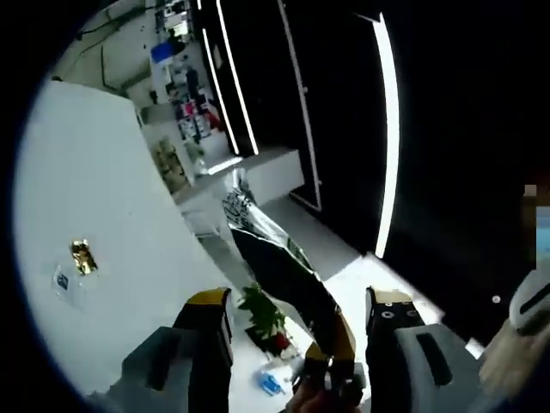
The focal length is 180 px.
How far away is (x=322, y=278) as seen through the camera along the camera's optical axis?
249.8 cm

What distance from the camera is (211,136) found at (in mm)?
4897

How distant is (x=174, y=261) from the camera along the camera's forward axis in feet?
1.968

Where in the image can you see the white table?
(112, 224)

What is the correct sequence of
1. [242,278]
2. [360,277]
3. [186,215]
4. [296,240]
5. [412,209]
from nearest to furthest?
[186,215] → [412,209] → [360,277] → [242,278] → [296,240]

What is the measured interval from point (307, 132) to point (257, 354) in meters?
2.804

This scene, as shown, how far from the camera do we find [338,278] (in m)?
2.465

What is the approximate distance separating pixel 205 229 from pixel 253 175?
1.591 m

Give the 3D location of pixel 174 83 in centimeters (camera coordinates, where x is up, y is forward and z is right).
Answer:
(331.8, 302.6, -307.3)

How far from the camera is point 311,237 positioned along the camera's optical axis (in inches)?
122.48

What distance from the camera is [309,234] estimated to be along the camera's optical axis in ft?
10.388

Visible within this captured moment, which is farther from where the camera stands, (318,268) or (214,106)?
(214,106)

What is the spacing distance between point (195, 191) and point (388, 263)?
3174 mm

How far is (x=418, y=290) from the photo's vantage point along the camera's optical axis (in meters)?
1.997

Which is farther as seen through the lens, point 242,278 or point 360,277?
point 242,278

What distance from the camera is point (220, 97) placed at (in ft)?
14.582

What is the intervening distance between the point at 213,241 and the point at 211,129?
3.691m

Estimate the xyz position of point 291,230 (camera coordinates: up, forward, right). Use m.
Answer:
(-0.329, 3.282, -0.024)
